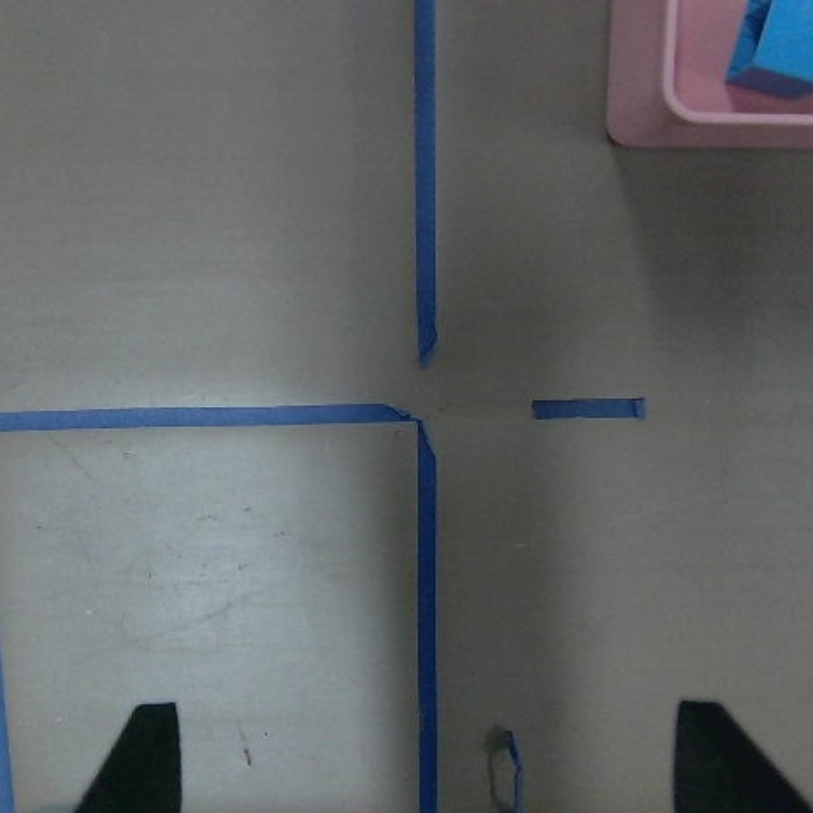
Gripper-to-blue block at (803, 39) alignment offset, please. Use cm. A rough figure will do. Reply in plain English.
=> I'd say 19cm right and 21cm up.
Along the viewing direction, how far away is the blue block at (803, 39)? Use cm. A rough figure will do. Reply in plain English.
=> I'd estimate 38cm.
